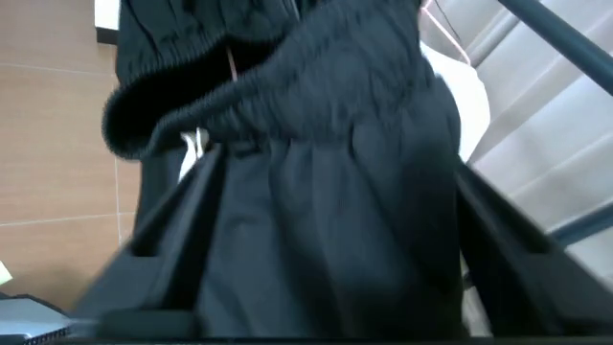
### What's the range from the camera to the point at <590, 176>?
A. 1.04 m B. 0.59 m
B. 0.59 m

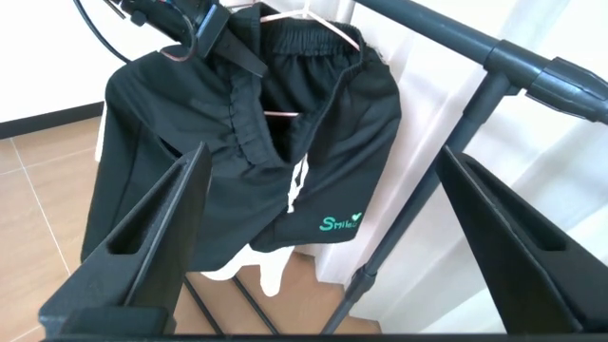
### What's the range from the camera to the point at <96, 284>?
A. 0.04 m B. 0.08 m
B. 0.08 m

